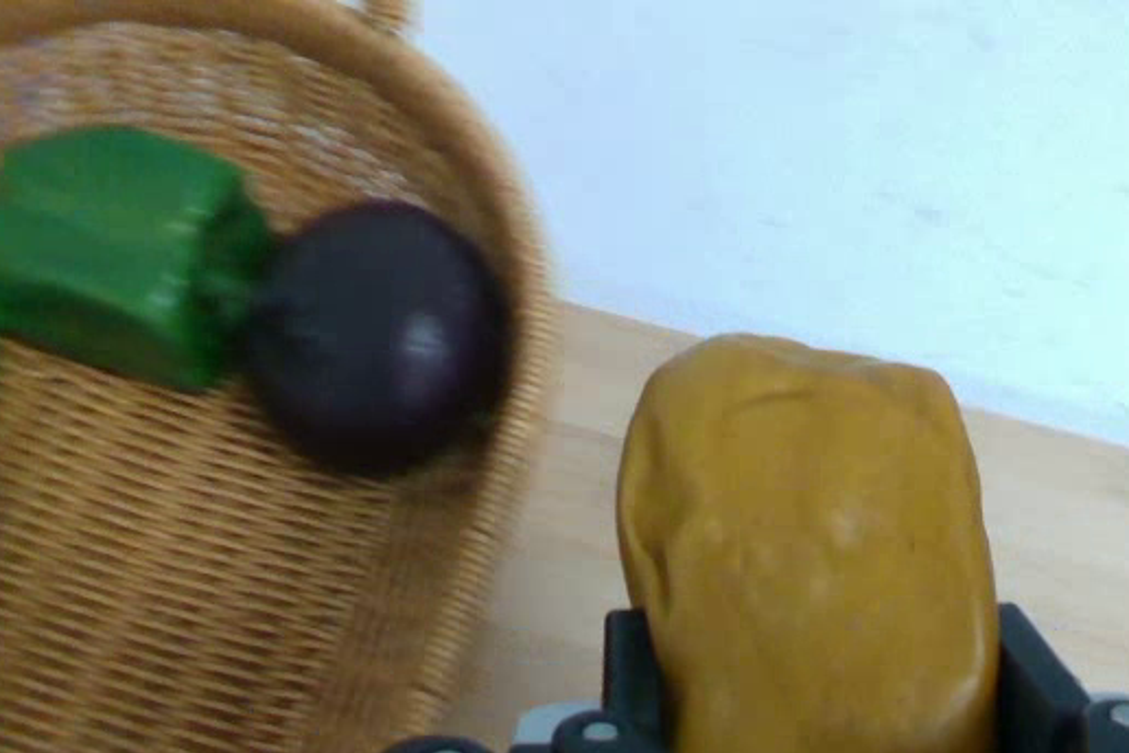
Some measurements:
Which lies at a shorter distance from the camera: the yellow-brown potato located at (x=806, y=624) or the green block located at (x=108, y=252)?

The yellow-brown potato sits closer.

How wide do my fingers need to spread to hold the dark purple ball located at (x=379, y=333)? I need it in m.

Roughly 0.079 metres.

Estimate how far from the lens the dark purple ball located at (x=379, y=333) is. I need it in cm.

Looks like 37.0 centimetres.

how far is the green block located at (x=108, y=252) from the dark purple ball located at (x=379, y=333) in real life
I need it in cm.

That's roughly 8.6 centimetres.

